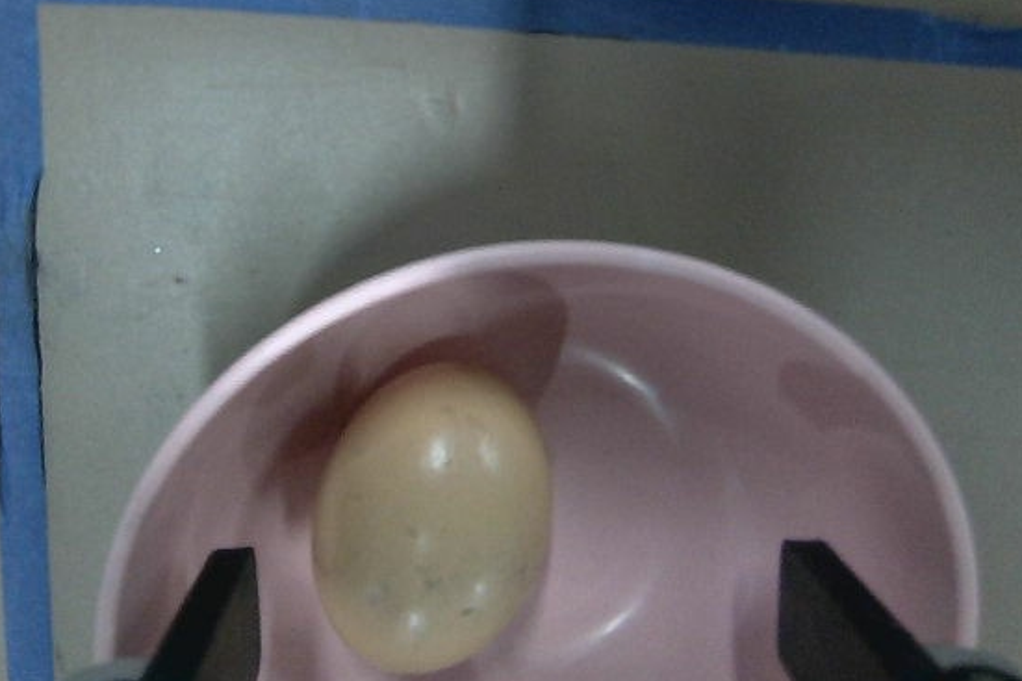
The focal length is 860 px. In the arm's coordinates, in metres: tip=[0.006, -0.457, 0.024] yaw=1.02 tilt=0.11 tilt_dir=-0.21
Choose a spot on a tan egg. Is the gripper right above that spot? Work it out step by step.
Tan egg: at (431, 513)
Where the gripper would land: (510, 565)
Error right in the image ≈ -0.015 m
Error up in the image ≈ 0.017 m
Image right, in the arm's axes = (cos(yaw), sin(yaw)) = (cos(1.02), sin(1.02)) = (0.523, 0.852)
Image up, in the arm's axes = (-sin(yaw), cos(yaw)) = (-0.852, 0.523)
Move = error right × image right + error up × image up = -0.015 × (0.523, 0.852) + 0.017 × (-0.852, 0.523) = (-0.022, -0.004) m
Goal = tip + move = (0.006, -0.457) + (-0.022, -0.004) = (-0.016, -0.461) m
Length of the move = √((-0.022)² + (-0.004)²) = 0.022 m
Lined up (within 0.02 m)? 0.022 ≥ 0.02, so no
